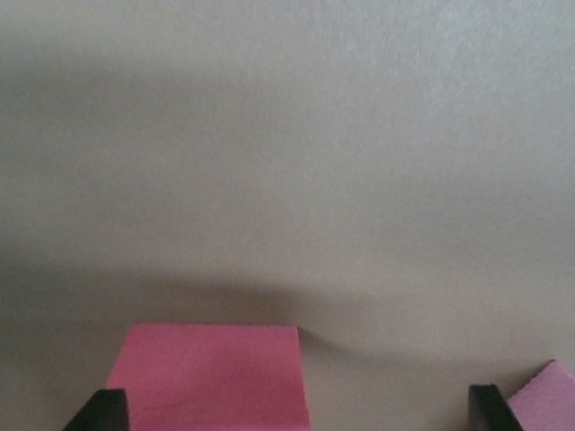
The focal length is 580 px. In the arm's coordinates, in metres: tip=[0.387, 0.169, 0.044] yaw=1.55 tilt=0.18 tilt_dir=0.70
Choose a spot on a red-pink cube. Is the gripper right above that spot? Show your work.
Red-pink cube: pixel (215, 421)
Spot straight below the gripper: (300, 394)
Error right in the picture ≈ -0.023 m
Error up in the picture ≈ 0.000 m
Picture right, in the arm's axes = (cos(yaw), sin(yaw)) = (cos(1.55), sin(1.55)) = (0.021, 1.000)
Picture up, in the arm's axes = (-sin(yaw), cos(yaw)) = (-1.000, 0.021)
Move = error right × picture right + error up × picture up = -0.023 × (0.021, 1.000) + 0.000 × (-1.000, 0.021) = (0.000, -0.023) m
Target = tip + move = (0.387, 0.169) + (0.000, -0.023) = (0.387, 0.146) m
Length of the move = √(0.000² + (-0.023)²) = 0.023 m
Lined up (within 0.02 m)? 0.023 ≥ 0.02, so no
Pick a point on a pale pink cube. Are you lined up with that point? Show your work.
Pale pink cube: pixel (560, 421)
Spot straight below the gripper: (300, 394)
Error right in the picture ≈ 0.095 m
Error up in the picture ≈ -0.036 m
Picture right, in the arm's axes = (cos(yaw), sin(yaw)) = (cos(1.55), sin(1.55)) = (0.021, 1.000)
Picture up, in the arm's axes = (-sin(yaw), cos(yaw)) = (-1.000, 0.021)
Move = error right × picture right + error up × picture up = 0.095 × (0.021, 1.000) + (-0.036) × (-1.000, 0.021) = (0.038, 0.094) m
Target = tip + move = (0.387, 0.169) + (0.038, 0.094) = (0.425, 0.263) m
Length of the move = √(0.038² + 0.094²) = 0.101 m
Lined up (within 0.02 m)? 0.101 ≥ 0.02, so no
